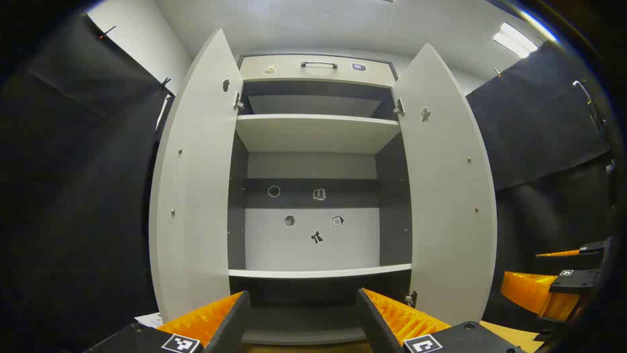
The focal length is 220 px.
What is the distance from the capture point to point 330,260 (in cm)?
67.1

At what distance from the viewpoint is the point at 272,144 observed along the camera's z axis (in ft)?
2.27

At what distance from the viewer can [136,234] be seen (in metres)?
0.67

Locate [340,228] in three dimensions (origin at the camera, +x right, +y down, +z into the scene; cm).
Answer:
(9.3, 20.0, 69.6)

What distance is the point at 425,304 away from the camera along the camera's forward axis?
31.3 cm

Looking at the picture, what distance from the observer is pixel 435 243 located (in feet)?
1.12

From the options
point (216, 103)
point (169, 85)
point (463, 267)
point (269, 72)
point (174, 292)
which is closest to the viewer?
point (174, 292)

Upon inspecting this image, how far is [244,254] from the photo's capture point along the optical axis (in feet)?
2.12

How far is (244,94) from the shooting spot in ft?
1.94

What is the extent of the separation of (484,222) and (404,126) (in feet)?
1.18

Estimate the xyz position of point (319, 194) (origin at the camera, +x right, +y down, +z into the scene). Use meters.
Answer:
(0.020, 0.070, 0.717)

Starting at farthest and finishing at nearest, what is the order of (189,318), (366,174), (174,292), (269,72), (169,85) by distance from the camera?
1. (169,85)
2. (366,174)
3. (269,72)
4. (174,292)
5. (189,318)

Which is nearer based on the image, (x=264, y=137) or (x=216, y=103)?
(x=216, y=103)

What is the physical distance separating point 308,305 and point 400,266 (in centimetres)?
33.1

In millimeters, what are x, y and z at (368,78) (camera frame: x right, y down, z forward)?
(169, -350, 588)

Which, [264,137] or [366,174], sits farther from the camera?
[366,174]

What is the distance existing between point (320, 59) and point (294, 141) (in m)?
0.33

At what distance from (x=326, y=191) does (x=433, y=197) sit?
395 mm

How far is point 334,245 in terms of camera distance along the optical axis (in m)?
0.68

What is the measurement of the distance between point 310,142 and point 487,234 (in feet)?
1.87

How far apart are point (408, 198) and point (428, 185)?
10.0 cm

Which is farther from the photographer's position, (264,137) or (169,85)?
(169,85)

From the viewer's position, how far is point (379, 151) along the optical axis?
722mm
